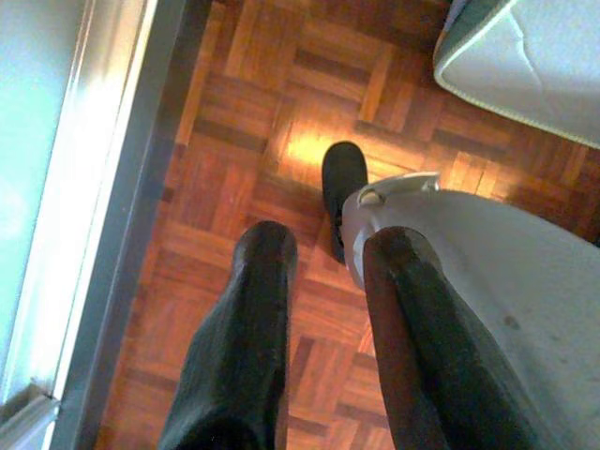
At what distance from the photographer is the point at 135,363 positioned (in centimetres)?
63.6

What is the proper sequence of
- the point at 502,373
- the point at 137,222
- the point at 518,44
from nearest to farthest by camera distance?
the point at 502,373 → the point at 518,44 → the point at 137,222

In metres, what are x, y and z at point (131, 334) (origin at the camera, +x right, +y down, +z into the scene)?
(-0.289, 0.178, 0.629)

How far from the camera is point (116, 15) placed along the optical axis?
1.360ft

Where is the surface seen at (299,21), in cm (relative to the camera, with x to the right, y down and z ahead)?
(-0.6, -31.3, 56.2)

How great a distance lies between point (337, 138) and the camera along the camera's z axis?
0.593 metres

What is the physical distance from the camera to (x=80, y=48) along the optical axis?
41.4 centimetres

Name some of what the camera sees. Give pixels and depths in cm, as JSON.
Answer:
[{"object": "parquet floor", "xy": [244, 169], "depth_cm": 59.9}]

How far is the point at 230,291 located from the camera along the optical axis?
0.073 metres

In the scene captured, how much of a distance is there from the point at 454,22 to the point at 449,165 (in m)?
0.259

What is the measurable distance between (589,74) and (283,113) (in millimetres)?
384

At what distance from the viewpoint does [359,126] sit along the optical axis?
59.0 centimetres

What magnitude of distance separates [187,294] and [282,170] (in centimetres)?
26.0

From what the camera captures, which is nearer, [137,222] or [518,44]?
[518,44]

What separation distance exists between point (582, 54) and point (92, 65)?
0.492 m

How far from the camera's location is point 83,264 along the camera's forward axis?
1.581 ft

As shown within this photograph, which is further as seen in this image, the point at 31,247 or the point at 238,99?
the point at 238,99

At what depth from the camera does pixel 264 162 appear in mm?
598
